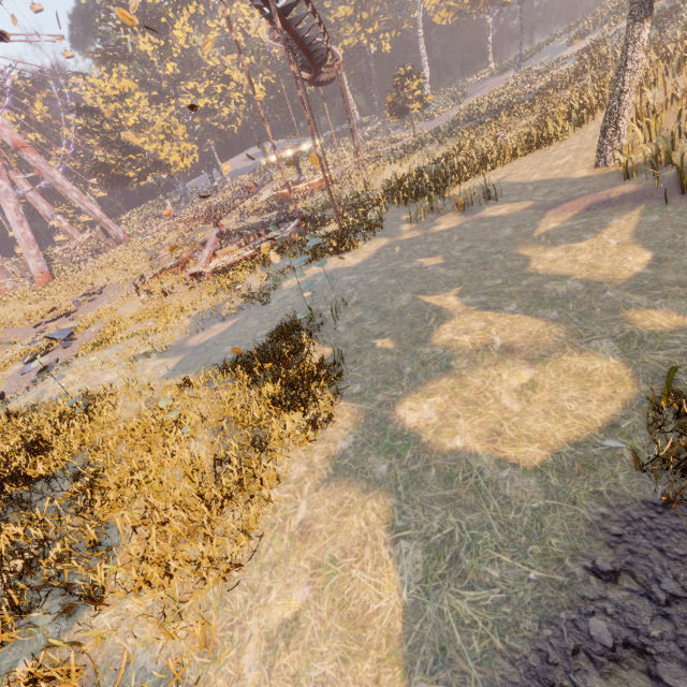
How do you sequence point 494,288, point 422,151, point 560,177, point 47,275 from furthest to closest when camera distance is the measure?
point 47,275 > point 422,151 > point 560,177 > point 494,288

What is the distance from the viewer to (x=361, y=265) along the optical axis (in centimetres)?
1356

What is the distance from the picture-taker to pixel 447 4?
53.7 m

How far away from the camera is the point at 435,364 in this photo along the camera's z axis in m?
7.11

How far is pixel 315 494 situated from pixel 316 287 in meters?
9.10

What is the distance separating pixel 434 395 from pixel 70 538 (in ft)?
23.6

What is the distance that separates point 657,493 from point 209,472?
6235 mm

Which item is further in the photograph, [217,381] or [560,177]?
[560,177]

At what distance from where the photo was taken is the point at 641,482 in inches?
163

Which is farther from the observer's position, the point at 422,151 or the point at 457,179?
the point at 422,151

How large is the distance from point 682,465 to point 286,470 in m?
5.40

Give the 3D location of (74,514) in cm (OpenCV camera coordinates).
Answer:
(-481, 306, 614)

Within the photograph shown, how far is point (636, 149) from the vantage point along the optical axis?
12.8 meters

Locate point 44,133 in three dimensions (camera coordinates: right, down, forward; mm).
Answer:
(-58039, -40742, 66688)

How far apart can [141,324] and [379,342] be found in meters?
15.0

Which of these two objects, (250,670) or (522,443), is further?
(522,443)

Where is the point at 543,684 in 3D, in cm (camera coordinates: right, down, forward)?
(178, 303, 306)

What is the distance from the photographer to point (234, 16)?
2704 inches

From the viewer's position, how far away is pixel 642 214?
9477 mm

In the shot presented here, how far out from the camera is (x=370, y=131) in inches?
2640

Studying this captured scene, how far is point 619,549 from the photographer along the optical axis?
3.68 metres

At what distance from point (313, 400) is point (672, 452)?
5.43 m

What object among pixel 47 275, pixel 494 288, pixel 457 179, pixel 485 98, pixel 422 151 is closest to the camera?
pixel 494 288
